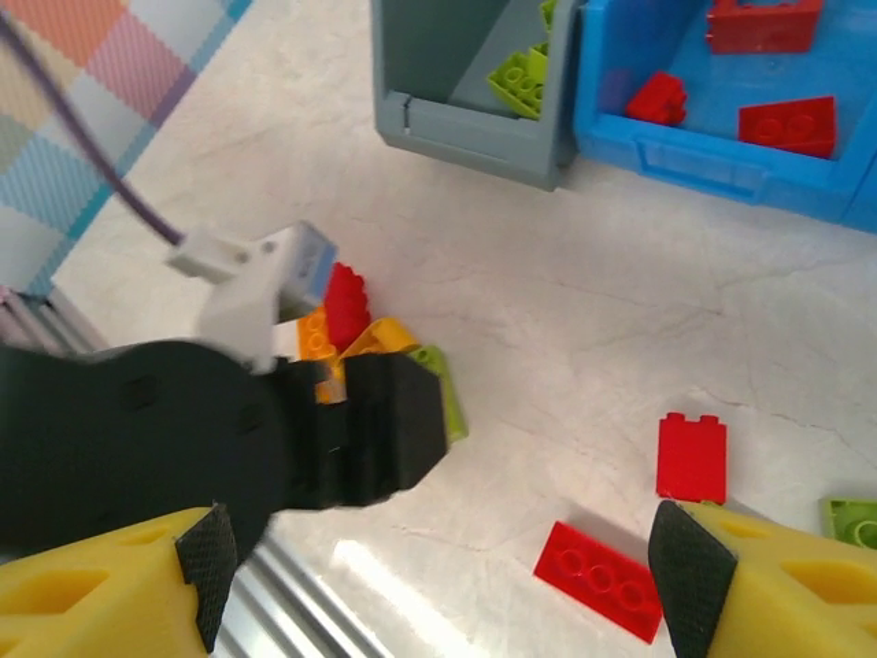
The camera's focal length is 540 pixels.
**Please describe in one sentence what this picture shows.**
A pale tabletop holds red, green and orange toy bricks, with a grey bin containing lime green bricks and a blue bin containing red bricks at the top, while black and yellow robotic parts occupy the foreground.

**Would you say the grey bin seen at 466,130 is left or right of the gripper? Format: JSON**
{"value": "right"}

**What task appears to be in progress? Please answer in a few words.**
Sorting by colour

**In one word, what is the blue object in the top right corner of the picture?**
Bin

